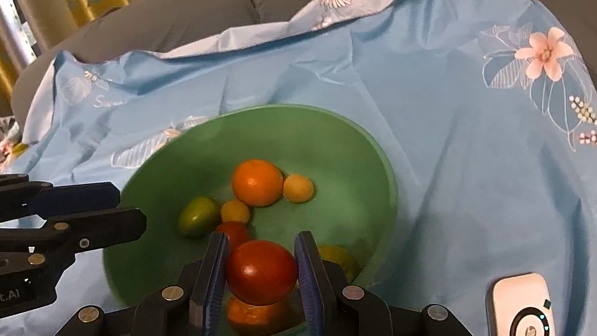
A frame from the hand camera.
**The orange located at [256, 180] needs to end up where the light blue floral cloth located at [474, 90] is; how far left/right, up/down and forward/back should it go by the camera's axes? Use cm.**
31 to the right, 12 up, 7 forward

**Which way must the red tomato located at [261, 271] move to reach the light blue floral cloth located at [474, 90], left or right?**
right

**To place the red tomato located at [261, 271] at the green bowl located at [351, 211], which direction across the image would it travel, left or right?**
right

